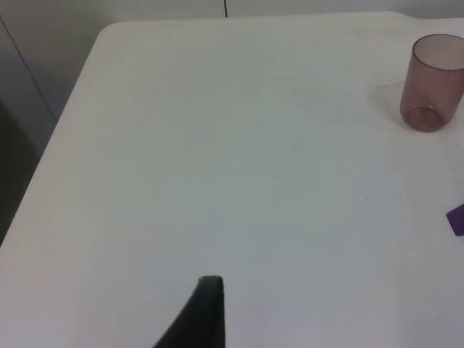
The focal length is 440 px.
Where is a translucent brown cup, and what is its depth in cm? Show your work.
Location: (434, 84)
Endpoints: (424, 131), (446, 34)
Size in the image = √((446 − 424)² + (131 − 34)²) = 99 px
Physical size ≈ 11.3 cm
Depth = focal length × physical size / size in the image = 440 × 11.3 / 99 = 50.2 cm
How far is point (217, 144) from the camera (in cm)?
56.2
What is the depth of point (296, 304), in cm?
41.4
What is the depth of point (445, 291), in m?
0.413
